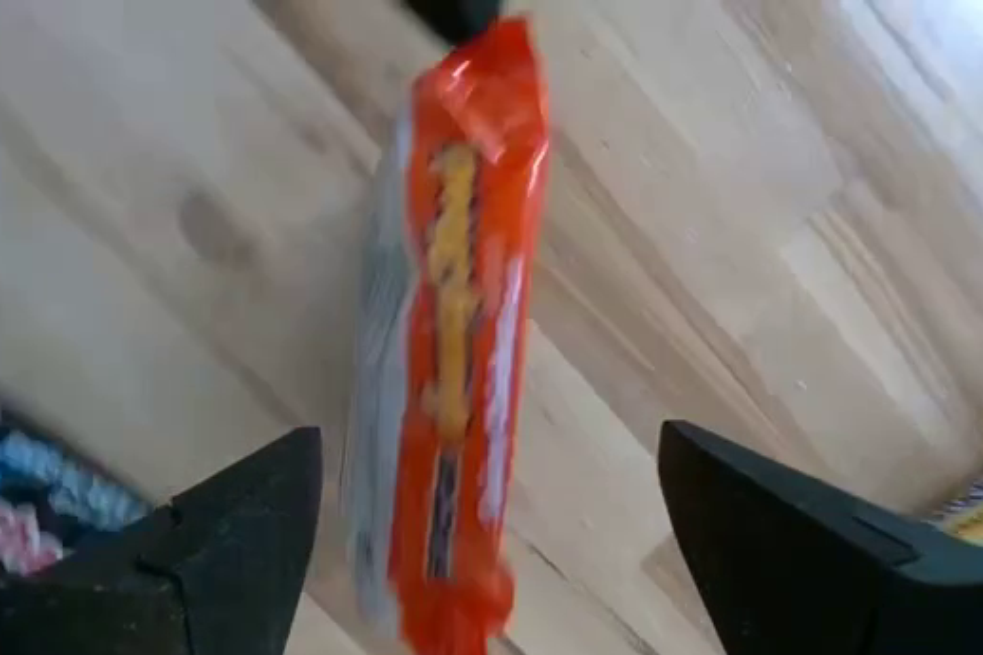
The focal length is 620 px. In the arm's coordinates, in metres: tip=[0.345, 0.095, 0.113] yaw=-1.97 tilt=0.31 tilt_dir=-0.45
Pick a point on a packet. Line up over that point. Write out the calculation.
Packet: pixel (456, 325)
Going straight down, the gripper lands at: (488, 429)
Offset right in the image ≈ -0.007 m
Offset up in the image ≈ 0.021 m
Image right, in the arm's axes = (cos(yaw), sin(yaw)) = (cos(-1.97), sin(-1.97)) = (-0.389, -0.921)
Image up, in the arm's axes = (-sin(yaw), cos(yaw)) = (0.921, -0.389)
Move = offset right × image right + offset up × image up = -0.007 × (-0.389, -0.921) + 0.021 × (0.921, -0.389) = (0.022, -0.002) m
Target = tip + move = (0.345, 0.095) + (0.022, -0.002) = (0.367, 0.093) m
Length of the move = √(0.022² + (-0.002)²) = 0.022 m
Lined up already (within 0.02 m)? 0.022 ≥ 0.02, so no
